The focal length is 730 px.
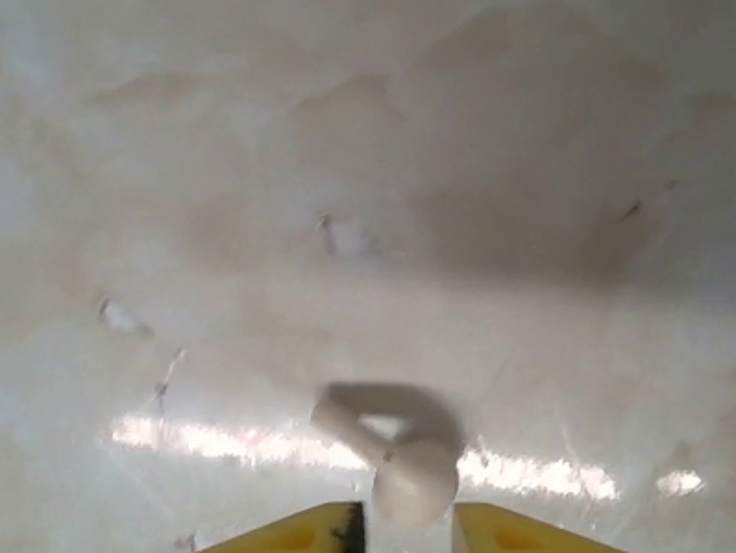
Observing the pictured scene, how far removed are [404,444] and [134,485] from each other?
0.204 ft

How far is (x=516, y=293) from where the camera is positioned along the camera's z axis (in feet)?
0.440

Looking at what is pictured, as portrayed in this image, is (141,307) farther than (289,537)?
Yes

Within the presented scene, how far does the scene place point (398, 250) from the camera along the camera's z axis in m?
0.137

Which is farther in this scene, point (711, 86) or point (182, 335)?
point (182, 335)

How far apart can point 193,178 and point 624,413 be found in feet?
0.307

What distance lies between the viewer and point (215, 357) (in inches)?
5.91

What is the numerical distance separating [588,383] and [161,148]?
0.093 metres

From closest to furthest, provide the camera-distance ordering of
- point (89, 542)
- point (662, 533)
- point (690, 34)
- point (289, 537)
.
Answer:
1. point (289, 537)
2. point (690, 34)
3. point (662, 533)
4. point (89, 542)

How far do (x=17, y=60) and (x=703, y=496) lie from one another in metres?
0.157

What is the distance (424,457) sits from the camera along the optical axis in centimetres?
13.8

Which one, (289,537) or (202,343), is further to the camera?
(202,343)

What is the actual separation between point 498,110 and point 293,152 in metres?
0.039

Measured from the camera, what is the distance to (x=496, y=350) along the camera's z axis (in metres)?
0.137

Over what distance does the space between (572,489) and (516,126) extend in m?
0.071

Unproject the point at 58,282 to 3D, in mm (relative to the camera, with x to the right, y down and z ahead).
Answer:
(-64, 1, 153)

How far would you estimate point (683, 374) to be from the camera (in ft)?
0.430

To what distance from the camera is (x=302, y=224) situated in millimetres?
139

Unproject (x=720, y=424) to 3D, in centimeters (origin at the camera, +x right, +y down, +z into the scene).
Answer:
(6.5, 2.7, 13.2)

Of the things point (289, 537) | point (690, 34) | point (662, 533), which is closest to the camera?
point (289, 537)

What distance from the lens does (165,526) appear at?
16.2cm

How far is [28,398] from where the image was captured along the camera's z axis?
16.2 centimetres

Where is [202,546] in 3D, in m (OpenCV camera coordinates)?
(-0.036, 0.059, 0.162)
